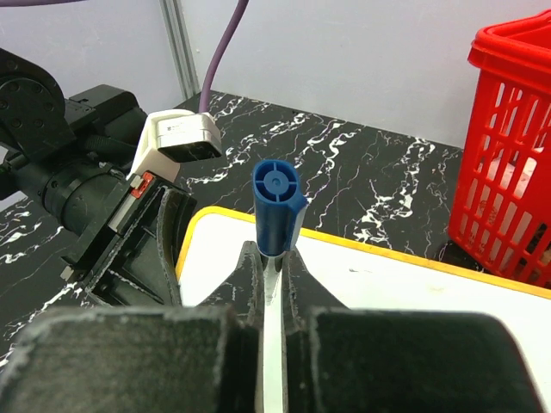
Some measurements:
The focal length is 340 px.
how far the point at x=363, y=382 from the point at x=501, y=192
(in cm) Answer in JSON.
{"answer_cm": 35.8}
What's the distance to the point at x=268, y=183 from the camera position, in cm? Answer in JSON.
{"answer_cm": 7.8}
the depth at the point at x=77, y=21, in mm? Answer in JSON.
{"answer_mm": 556}
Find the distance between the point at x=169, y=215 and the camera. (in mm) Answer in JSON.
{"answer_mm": 258}
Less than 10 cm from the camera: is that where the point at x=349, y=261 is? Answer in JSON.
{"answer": false}
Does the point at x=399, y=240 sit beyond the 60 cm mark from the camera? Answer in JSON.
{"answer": false}
